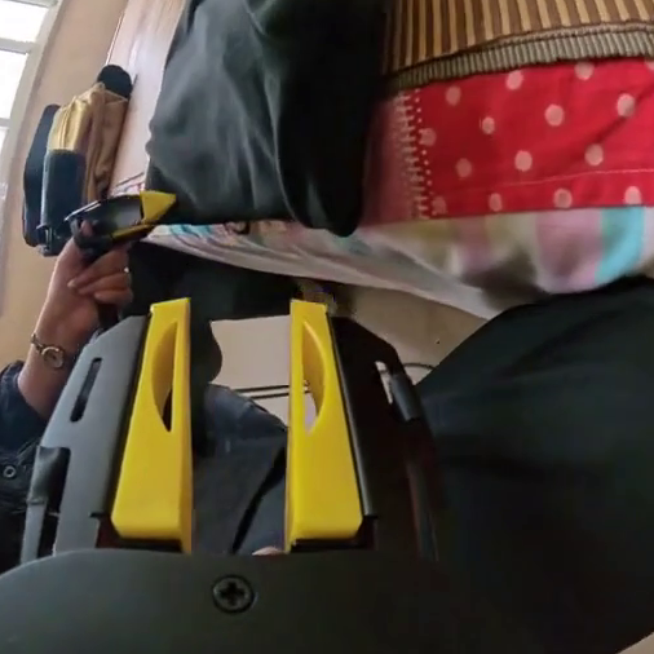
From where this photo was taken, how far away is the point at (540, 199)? I'd say 136 millimeters.
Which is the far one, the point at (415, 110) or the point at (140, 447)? It would be the point at (415, 110).
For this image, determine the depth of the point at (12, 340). Roughly 1300 millimeters from the viewpoint.
